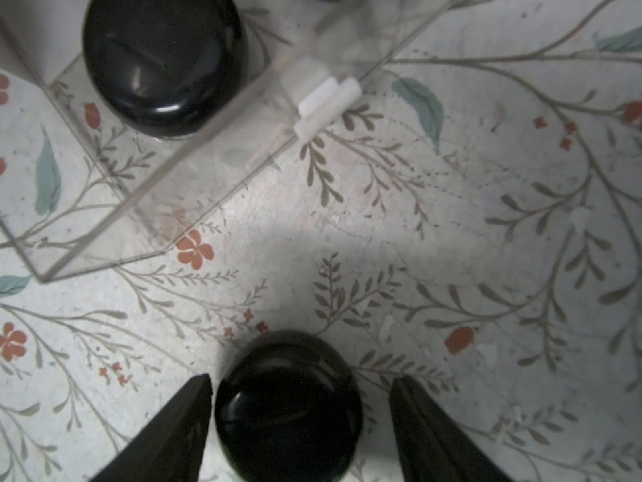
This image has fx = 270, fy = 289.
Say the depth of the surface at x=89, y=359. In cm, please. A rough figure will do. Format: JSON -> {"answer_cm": 10}
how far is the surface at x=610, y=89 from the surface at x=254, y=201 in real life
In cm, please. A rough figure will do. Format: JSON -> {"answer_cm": 13}
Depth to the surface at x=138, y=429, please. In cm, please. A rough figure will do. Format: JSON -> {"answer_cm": 11}
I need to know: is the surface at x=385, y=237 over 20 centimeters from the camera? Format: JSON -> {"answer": false}
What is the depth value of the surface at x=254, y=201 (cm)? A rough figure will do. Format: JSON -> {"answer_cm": 10}
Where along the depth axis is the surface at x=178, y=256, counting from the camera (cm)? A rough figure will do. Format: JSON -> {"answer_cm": 10}
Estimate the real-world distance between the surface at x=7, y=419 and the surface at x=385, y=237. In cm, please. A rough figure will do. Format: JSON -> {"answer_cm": 17}
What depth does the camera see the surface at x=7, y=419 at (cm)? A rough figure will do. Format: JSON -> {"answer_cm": 11}
